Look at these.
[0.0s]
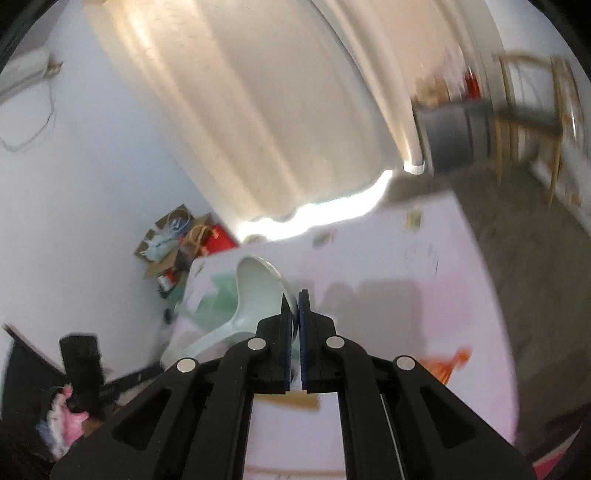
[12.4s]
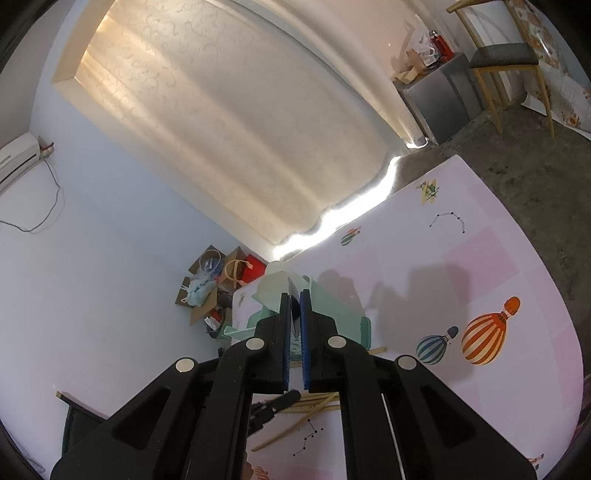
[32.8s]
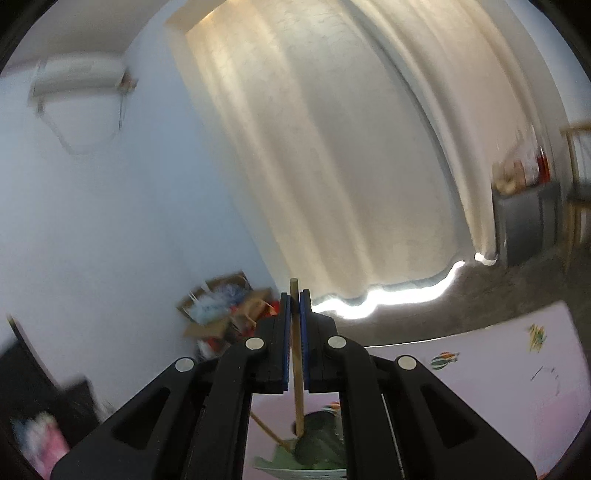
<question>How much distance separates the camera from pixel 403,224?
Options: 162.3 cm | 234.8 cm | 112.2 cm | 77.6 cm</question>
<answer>112.2 cm</answer>
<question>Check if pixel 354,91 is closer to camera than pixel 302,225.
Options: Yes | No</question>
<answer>Yes</answer>
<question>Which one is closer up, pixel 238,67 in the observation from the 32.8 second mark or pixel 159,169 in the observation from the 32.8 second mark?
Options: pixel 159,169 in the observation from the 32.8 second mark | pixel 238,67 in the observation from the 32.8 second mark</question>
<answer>pixel 238,67 in the observation from the 32.8 second mark</answer>
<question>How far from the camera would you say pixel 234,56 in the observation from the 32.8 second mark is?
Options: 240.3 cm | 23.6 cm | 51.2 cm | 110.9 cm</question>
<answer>110.9 cm</answer>
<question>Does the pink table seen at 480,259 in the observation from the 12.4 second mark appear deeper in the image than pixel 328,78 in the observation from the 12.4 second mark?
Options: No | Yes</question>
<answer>No</answer>
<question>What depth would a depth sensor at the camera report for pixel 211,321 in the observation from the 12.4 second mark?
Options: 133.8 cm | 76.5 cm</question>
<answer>133.8 cm</answer>
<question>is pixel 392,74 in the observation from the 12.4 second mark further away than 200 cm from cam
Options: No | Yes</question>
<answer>No</answer>
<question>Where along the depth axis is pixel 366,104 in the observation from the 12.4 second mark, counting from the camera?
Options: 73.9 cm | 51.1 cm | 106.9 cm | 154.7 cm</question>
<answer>106.9 cm</answer>
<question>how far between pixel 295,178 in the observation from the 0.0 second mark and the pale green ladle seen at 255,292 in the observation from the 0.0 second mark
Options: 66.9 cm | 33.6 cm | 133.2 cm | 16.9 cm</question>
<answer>133.2 cm</answer>
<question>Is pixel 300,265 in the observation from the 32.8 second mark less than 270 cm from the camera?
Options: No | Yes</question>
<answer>Yes</answer>
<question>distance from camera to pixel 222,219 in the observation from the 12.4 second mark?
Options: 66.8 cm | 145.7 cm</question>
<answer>145.7 cm</answer>
